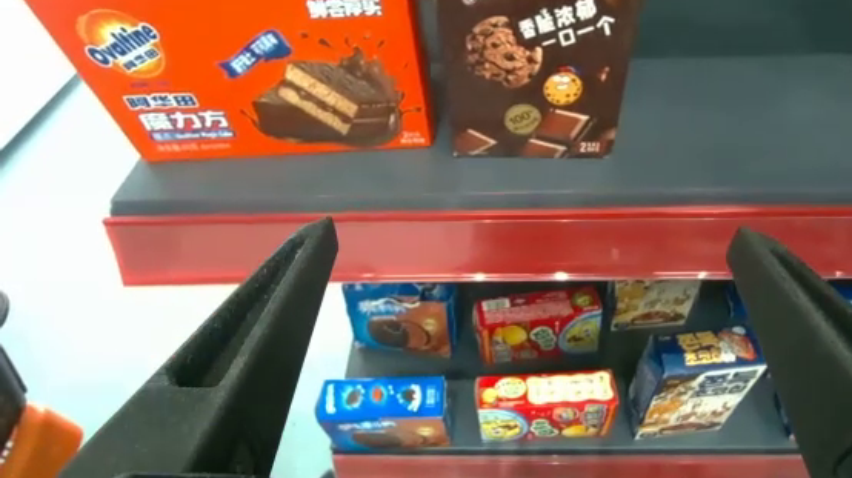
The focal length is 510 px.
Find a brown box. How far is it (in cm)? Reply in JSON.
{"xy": [539, 63], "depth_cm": 22.7}
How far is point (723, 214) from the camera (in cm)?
25.1
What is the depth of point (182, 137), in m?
0.271
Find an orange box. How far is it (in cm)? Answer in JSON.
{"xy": [254, 63], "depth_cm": 23.8}
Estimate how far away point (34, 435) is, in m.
0.328
